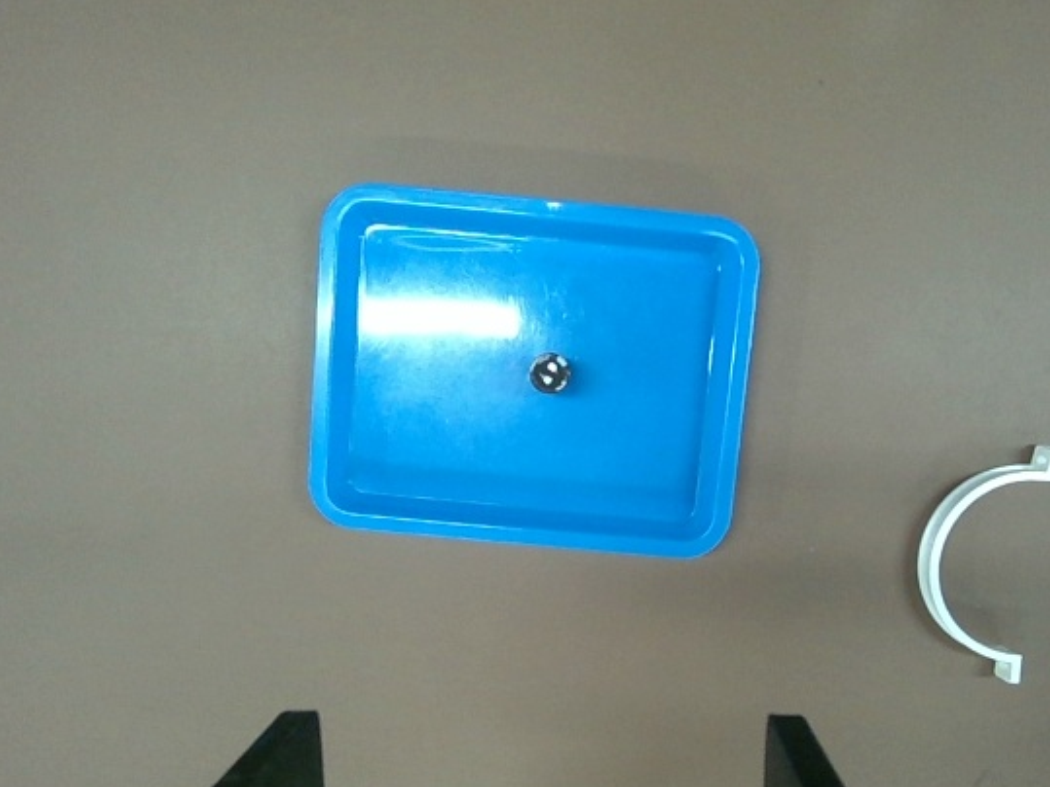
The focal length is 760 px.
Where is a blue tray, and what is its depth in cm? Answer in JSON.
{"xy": [534, 361], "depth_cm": 61.0}
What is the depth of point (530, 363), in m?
0.609
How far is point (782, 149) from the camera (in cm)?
59.1
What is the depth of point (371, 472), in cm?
61.8
